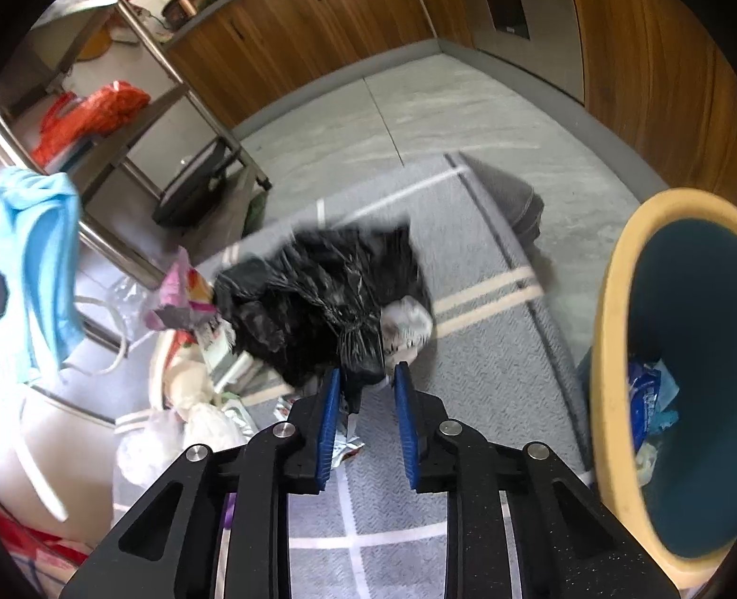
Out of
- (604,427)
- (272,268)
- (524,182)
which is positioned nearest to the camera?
(604,427)

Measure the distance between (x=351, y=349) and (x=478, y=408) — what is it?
7.7cm

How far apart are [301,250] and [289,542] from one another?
0.602 ft

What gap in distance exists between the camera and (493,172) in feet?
0.88

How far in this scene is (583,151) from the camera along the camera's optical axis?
0.46 m

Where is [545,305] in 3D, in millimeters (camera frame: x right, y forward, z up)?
(105, 149, -3)

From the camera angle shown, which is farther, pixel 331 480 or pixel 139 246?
pixel 139 246

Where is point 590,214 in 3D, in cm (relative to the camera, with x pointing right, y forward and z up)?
(39.7, 39.4, 15.5)

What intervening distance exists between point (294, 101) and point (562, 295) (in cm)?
150.2

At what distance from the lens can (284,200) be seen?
2.531ft

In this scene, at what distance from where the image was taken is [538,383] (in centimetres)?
13.0

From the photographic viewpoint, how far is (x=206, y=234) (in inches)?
25.23

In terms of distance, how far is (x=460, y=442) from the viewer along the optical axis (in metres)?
0.07

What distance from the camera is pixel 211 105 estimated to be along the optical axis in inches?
44.62

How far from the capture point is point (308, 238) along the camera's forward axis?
0.15 metres

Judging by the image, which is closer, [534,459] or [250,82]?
[534,459]

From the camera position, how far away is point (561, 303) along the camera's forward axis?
35.8 cm

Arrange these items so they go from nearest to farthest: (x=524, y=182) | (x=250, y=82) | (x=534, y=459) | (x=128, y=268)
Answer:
(x=534, y=459) < (x=524, y=182) < (x=128, y=268) < (x=250, y=82)

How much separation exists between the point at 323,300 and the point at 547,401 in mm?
124

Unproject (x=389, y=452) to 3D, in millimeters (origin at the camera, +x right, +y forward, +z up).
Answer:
(12, 146, -85)

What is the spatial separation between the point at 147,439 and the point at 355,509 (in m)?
0.20

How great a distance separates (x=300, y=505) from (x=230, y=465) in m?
0.12

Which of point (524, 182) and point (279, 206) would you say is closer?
point (524, 182)
